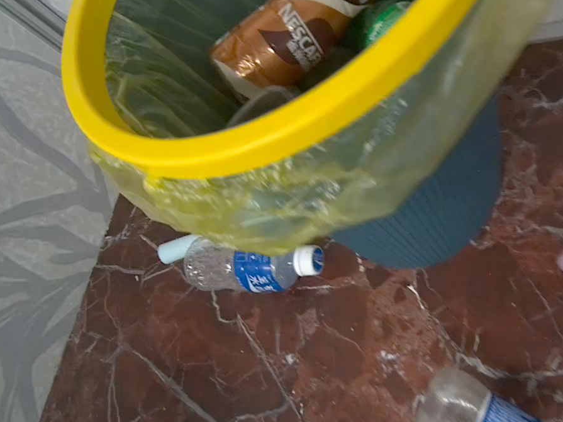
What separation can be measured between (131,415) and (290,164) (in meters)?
0.492

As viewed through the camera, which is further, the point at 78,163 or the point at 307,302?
the point at 78,163

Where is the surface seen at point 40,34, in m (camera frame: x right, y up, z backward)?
(-0.342, 0.243, -0.718)

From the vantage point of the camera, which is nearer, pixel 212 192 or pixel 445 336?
pixel 212 192

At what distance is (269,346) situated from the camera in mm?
492

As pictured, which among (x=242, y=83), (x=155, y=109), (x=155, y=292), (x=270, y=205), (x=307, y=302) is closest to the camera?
(x=270, y=205)

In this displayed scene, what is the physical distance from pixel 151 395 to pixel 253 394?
0.147 m

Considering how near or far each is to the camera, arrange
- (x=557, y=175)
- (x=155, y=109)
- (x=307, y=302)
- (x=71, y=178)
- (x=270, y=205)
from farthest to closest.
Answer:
(x=71, y=178), (x=307, y=302), (x=557, y=175), (x=155, y=109), (x=270, y=205)

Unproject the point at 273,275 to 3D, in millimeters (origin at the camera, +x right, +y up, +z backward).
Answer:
(-4, -65, -461)

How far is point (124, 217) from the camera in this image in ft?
2.357

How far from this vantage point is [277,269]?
460mm

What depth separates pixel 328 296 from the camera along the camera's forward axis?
0.474 metres

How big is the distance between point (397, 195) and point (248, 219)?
0.072 m

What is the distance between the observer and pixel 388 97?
16.6cm

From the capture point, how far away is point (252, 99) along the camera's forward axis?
34.2cm

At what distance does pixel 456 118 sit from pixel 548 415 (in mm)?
276

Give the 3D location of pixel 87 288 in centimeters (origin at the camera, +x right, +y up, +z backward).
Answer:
(-27.4, -10.7, -70.0)

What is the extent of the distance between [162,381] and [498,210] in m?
0.438

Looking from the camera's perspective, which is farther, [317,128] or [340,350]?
[340,350]

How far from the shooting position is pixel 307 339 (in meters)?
0.469

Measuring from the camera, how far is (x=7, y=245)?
698 millimetres

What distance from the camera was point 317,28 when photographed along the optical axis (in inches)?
13.12

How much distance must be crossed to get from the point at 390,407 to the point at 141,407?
320 millimetres
